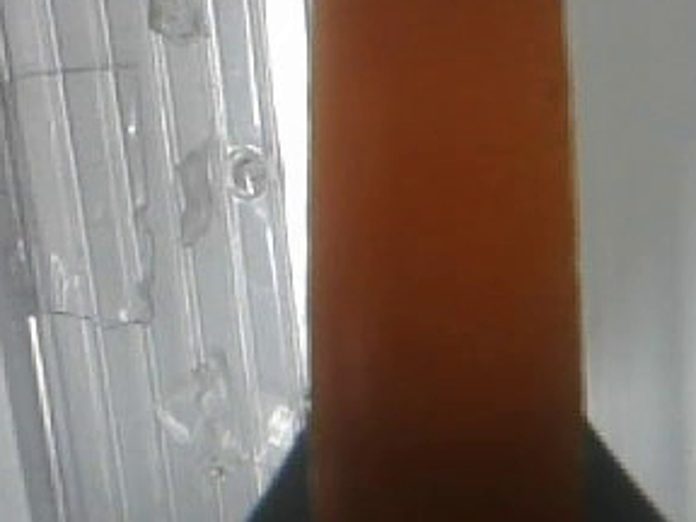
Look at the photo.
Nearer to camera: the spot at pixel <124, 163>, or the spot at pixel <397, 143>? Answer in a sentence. That would be the spot at pixel <397, 143>.
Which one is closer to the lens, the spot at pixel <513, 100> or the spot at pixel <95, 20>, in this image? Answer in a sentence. The spot at pixel <513, 100> is the nearer one.
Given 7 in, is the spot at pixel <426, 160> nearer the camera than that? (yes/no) Yes.
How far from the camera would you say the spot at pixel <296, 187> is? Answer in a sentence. It's about 9.3 in away.
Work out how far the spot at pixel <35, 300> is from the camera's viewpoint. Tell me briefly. Roughly 10.1 in.
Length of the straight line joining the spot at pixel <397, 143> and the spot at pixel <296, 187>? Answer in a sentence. They're about 6.4 in apart.
